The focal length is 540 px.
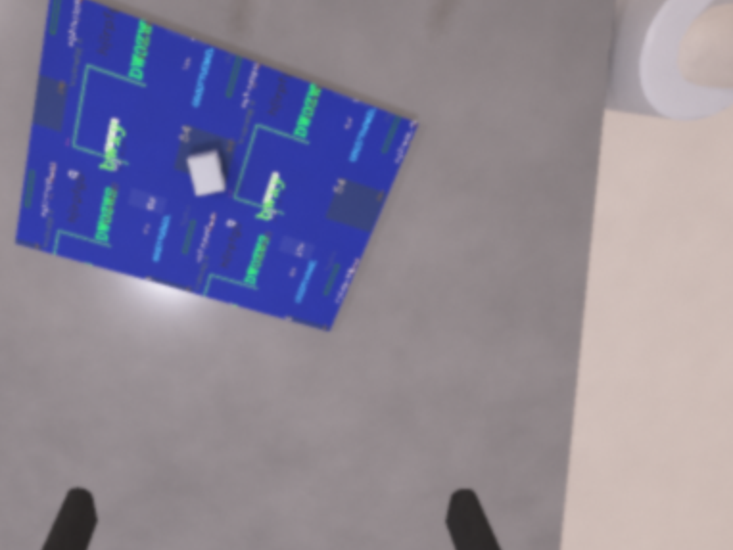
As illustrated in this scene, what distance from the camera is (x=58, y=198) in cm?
34.4

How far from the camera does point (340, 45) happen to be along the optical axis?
367 millimetres

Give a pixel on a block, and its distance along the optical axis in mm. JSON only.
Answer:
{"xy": [206, 173], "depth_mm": 346}

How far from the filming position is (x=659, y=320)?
1473 mm

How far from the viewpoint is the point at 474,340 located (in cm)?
47.2

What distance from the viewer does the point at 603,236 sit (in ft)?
4.429

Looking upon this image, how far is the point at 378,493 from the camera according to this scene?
0.513 meters

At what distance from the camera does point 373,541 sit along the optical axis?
0.535 meters

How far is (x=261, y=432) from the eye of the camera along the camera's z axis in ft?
1.507

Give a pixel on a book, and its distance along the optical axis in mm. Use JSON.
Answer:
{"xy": [141, 184], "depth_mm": 355}
